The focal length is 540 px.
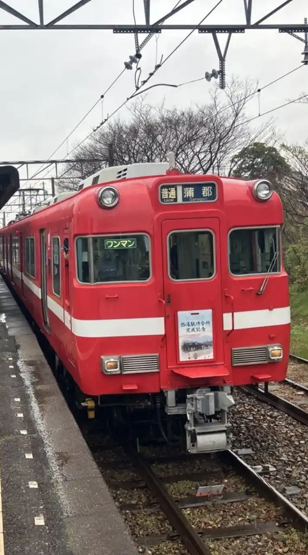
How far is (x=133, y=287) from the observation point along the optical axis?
5809 mm

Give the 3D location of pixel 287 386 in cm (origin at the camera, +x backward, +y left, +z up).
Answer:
(-1002, -246, -200)

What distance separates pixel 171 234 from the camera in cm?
589

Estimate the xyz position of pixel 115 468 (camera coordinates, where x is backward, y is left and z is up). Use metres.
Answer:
(-6.48, 0.46, -2.28)

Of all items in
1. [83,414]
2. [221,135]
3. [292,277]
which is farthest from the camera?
[221,135]

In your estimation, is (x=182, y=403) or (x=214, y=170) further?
(x=214, y=170)

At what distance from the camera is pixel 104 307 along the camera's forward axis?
19.0ft

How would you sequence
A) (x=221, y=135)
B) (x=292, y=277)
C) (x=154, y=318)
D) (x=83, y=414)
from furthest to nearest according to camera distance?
(x=221, y=135) → (x=292, y=277) → (x=83, y=414) → (x=154, y=318)

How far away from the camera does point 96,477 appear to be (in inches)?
187

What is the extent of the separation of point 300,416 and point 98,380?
146 inches

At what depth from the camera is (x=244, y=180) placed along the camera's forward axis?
6.36 metres

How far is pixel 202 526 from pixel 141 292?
237 cm

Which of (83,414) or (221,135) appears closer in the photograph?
(83,414)

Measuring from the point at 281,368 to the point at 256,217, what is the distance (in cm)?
172

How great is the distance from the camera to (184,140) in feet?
74.7

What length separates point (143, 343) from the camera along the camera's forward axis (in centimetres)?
578

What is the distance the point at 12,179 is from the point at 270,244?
9.59 meters

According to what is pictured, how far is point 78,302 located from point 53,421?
133 centimetres

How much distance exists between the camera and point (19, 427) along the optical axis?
575cm

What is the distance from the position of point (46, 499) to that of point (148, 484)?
6.45 ft

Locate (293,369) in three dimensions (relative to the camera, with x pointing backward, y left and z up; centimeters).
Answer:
(-1123, -288, -189)

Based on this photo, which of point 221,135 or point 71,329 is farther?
point 221,135

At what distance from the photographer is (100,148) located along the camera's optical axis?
26641 mm
